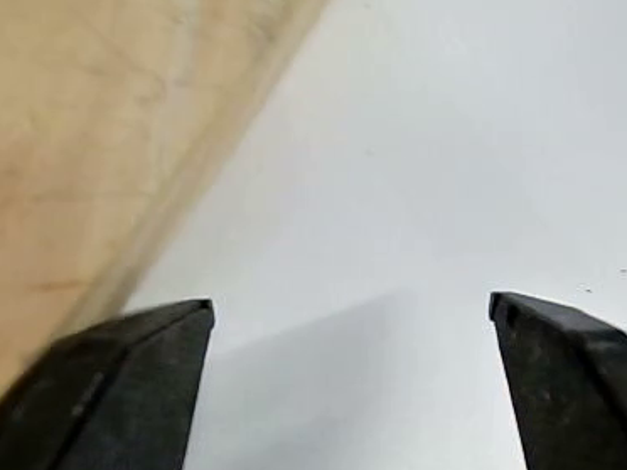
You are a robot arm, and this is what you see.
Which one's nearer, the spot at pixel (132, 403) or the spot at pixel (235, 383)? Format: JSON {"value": "spot at pixel (132, 403)"}
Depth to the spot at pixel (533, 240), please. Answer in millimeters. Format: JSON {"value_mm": 158}
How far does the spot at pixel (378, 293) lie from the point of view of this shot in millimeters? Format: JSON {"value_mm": 127}
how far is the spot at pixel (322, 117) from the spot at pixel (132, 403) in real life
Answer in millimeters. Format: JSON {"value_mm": 93}
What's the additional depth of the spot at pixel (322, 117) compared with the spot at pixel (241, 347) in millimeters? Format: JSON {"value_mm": 31}
